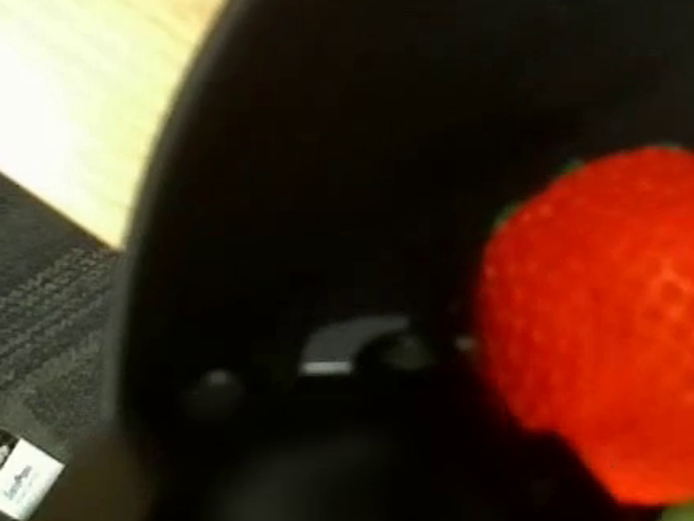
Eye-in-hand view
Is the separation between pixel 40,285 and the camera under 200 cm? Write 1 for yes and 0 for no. 1
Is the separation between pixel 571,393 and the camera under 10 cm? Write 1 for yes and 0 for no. 0
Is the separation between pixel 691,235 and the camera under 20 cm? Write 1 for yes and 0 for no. 1
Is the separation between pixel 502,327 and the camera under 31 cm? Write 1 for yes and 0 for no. 1
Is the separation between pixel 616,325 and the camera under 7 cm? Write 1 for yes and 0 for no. 0
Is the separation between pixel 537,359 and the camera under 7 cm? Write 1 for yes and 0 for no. 0
